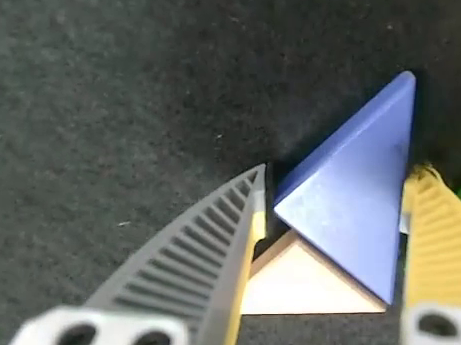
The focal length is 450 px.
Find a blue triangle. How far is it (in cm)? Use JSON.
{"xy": [340, 197], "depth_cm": 11.1}
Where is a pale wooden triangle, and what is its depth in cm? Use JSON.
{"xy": [293, 279], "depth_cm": 11.9}
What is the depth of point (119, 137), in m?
0.111
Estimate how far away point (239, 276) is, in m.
0.095
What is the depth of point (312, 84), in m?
0.104
